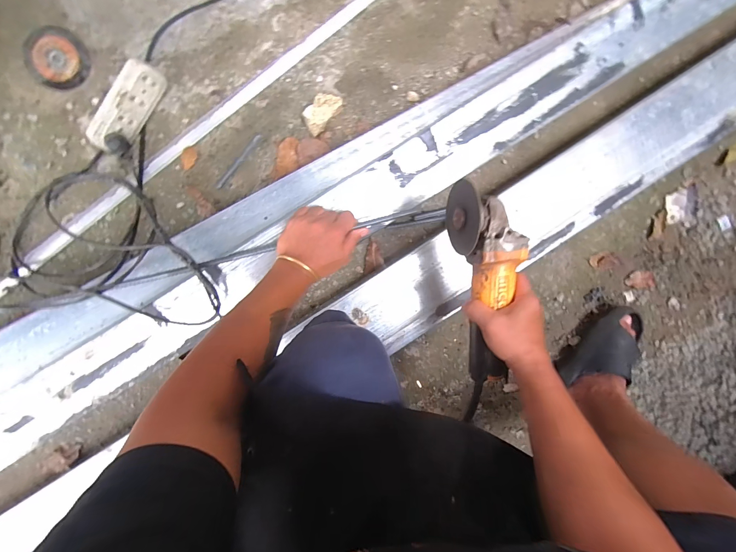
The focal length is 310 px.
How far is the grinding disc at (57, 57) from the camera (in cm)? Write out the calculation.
Opposite edges: (24, 57), (90, 57)
Real span ≈ 11.7 cm
Span in the image = 90 - 24 = 66 px
Distance = focal length × real span / span in the image = 310 × 11.7 / 66 = 55.0 cm
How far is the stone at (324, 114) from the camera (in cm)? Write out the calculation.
Opposite edges: (340, 97), (311, 135)
Real span ≈ 9.1 cm
Span in the image = √((340 - 311)² + (135 - 97)²) = 48 px
Distance = focal length × real span / span in the image = 310 × 9.1 / 48 = 58.8 cm
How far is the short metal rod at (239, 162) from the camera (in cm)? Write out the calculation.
Opposite edges: (261, 135), (216, 189)
Real span ≈ 13.2 cm
Span in the image = √((261 - 216)² + (189 - 135)²) = 70 px
Distance = focal length × real span / span in the image = 310 × 13.2 / 70 = 58.5 cm
